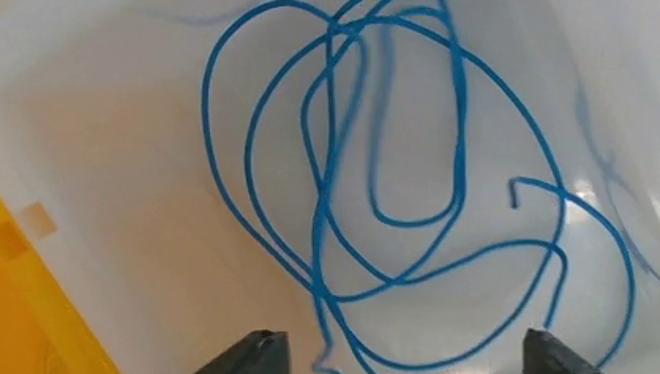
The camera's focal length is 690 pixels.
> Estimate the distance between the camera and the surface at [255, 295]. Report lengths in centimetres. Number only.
22.0
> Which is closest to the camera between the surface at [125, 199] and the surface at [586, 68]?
surface at [586, 68]
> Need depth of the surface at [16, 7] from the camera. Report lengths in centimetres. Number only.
21.7
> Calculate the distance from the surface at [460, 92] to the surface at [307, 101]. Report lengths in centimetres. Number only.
4.4
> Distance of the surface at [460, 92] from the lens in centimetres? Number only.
19.4
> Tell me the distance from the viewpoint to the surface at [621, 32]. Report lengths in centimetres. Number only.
18.1
